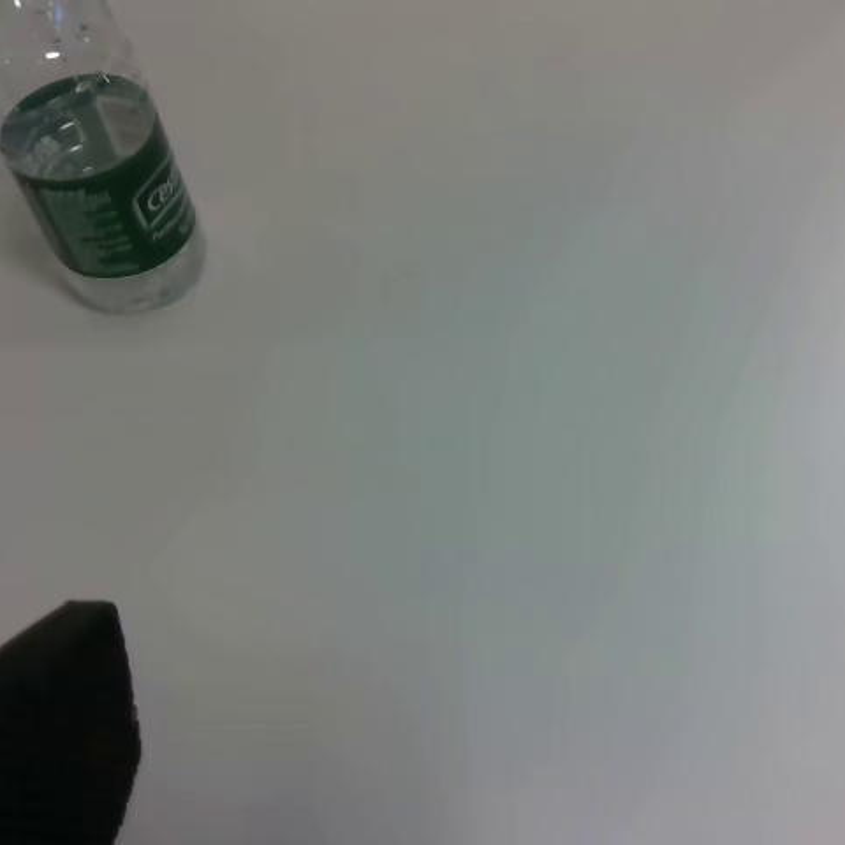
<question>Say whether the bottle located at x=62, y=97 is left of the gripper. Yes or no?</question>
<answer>yes</answer>
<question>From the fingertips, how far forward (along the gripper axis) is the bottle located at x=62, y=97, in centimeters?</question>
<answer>28.8 centimeters</answer>
